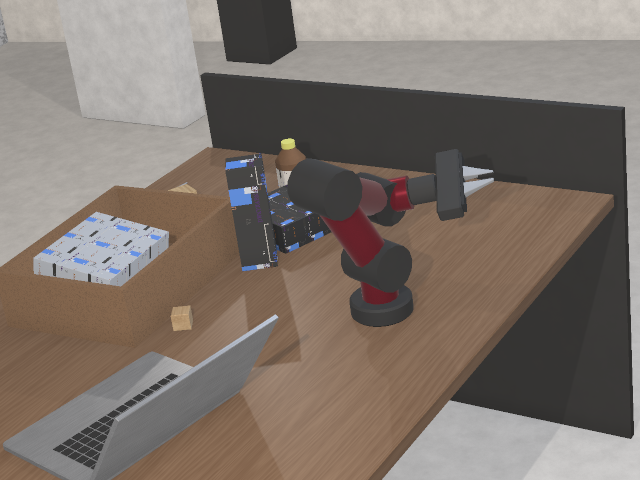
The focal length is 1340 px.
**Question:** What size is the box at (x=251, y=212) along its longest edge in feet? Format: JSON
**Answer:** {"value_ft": 0.7}

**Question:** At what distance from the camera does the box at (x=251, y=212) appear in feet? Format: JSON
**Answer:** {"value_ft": 8.6}

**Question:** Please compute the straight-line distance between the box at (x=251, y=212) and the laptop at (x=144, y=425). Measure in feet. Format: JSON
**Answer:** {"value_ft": 2.3}

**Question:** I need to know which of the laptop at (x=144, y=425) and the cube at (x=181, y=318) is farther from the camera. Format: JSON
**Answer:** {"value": "cube"}

